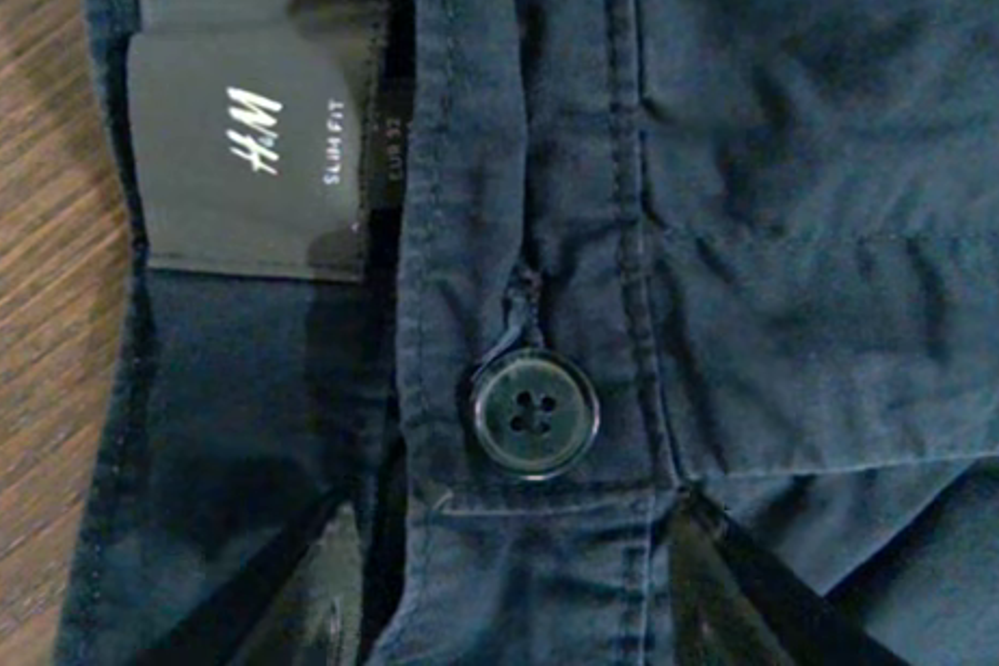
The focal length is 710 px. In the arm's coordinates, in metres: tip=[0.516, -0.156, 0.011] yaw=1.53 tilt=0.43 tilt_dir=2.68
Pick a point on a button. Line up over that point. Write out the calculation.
Button: at (533, 416)
Where the gripper would land: (506, 513)
Gap right in the image ≈ 0.003 m
Gap up in the image ≈ 0.014 m
Image right, in the arm's axes = (cos(yaw), sin(yaw)) = (cos(1.53), sin(1.53)) = (0.041, 0.999)
Image up, in the arm's axes = (-sin(yaw), cos(yaw)) = (-0.999, 0.041)
Move = gap right × image right + gap up × image up = 0.003 × (0.041, 0.999) + 0.014 × (-0.999, 0.041) = (-0.014, 0.004) m
Target = tip + move = (0.516, -0.156) + (-0.014, 0.004) = (0.502, -0.152) m
Distance to move = √((-0.014)² + 0.004²) = 0.015 m
Lined up before the move (within 0.02 m)? 0.015 < 0.02, so yes
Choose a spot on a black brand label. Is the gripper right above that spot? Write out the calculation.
Black brand label: at (254, 143)
Where the gripper would land: (506, 513)
Gap right in the image ≈ -0.034 m
Gap up in the image ≈ 0.051 m
Image right, in the arm's axes = (cos(yaw), sin(yaw)) = (cos(1.53), sin(1.53)) = (0.041, 0.999)
Image up, in the arm's axes = (-sin(yaw), cos(yaw)) = (-0.999, 0.041)
Move = gap right × image right + gap up × image up = -0.034 × (0.041, 0.999) + 0.051 × (-0.999, 0.041) = (-0.052, -0.032) m
Target = tip + move = (0.516, -0.156) + (-0.052, -0.032) = (0.464, -0.188) m
Distance to move = √((-0.052)² + (-0.032)²) = 0.061 m
Lined up (within 0.02 m)? 0.061 ≥ 0.02, so no
